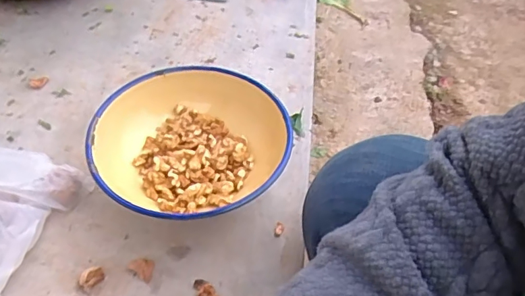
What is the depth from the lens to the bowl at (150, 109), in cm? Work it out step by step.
Edges: (85, 142), (294, 143)
Actual span parallel to the image plane ~ 21.7 cm
Span in pixels = sqrt((294 - 85)**2 + (143 - 142)**2) = 209 px
Focal length ~ 470 px
Distance from the camera = focal length * actual span / span in pixels = 470 * 21.7 / 209 = 48.8 cm
